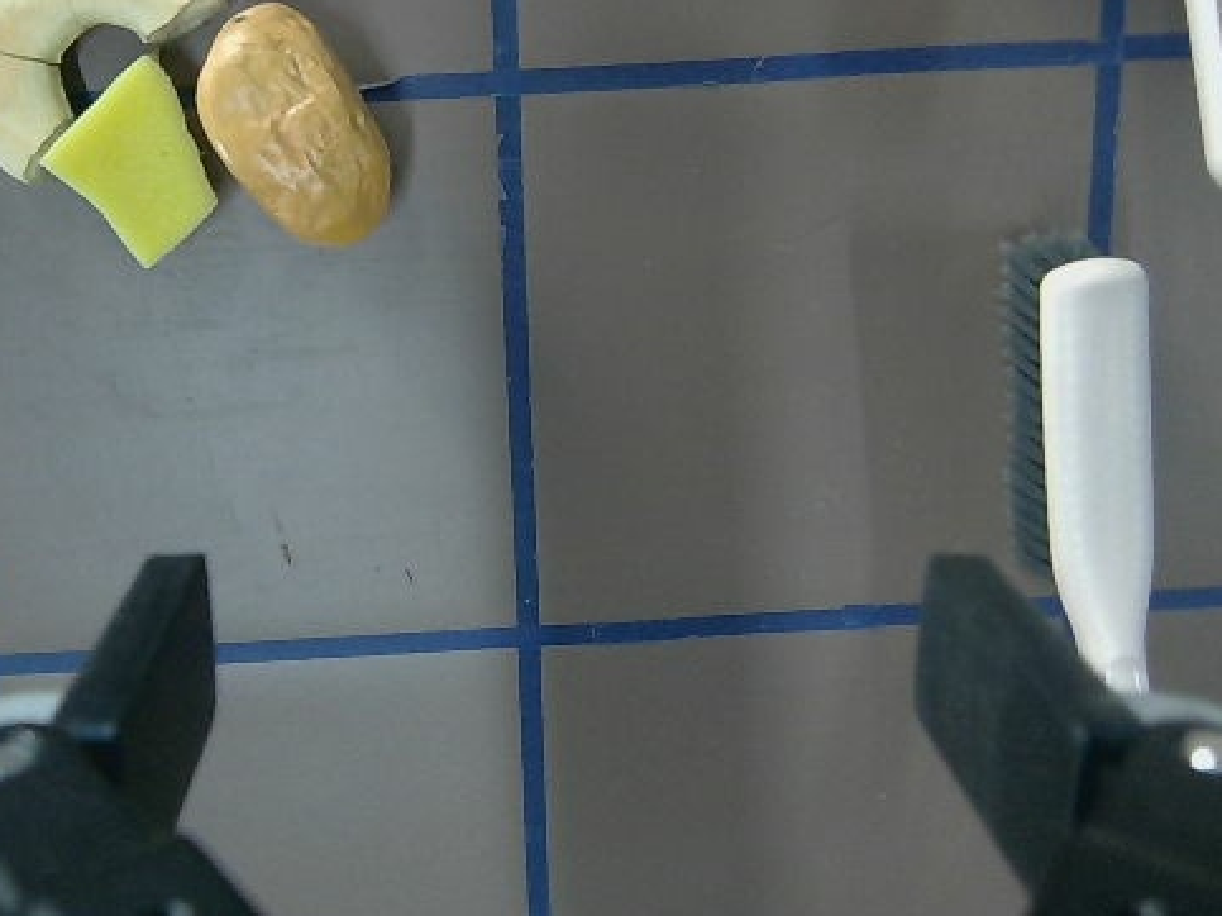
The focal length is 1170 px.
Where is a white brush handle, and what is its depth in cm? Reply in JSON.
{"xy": [1094, 302], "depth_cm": 42.1}
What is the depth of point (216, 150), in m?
0.419
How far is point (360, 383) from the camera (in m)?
0.475
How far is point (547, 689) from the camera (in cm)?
49.2
